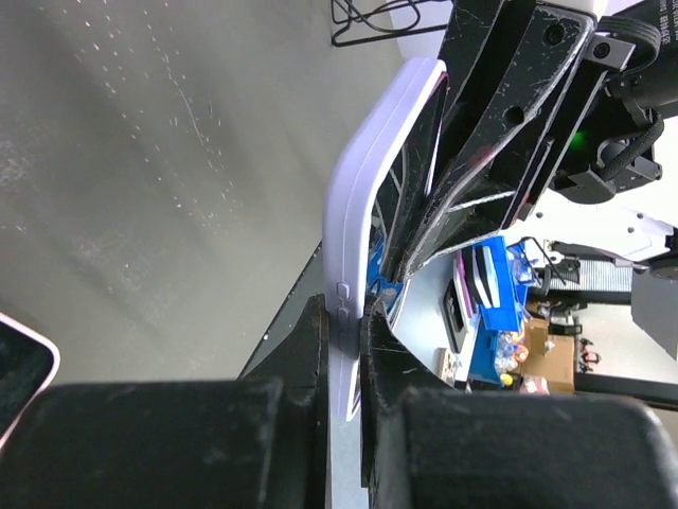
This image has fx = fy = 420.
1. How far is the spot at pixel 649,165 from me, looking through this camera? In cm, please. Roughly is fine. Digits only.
30
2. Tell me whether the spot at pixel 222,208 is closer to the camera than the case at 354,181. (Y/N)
N
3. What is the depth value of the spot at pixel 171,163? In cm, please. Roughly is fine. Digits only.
28
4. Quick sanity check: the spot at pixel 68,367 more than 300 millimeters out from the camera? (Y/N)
N
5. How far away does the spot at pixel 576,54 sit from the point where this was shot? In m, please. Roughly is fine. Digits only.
0.16
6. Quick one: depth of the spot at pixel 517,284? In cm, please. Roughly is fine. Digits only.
101
